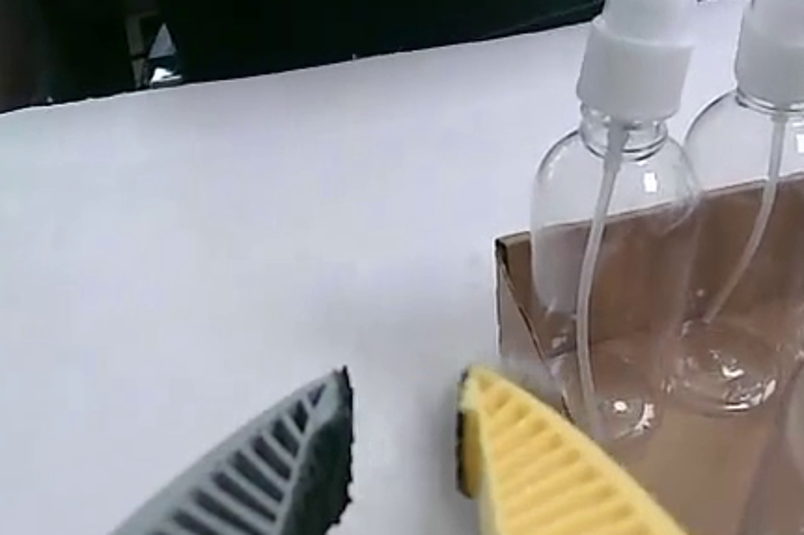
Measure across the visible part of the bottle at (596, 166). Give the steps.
Actual size ~ 3.9 cm
Endpoints: (543, 160), (694, 179)
Size in the image = sqrt((694 - 543)**2 + (179 - 160)**2) = 152 px
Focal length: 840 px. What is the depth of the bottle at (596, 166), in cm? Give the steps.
Distance = focal length * actual size / size in the image = 840 * 3.9 / 152 = 21.6 cm
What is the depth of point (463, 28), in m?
0.638
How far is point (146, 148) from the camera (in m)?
0.408
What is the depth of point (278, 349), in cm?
29.5
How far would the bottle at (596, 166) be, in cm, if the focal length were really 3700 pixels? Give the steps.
Distance = focal length * actual size / size in the image = 3700 * 3.9 / 152 = 94.9 cm
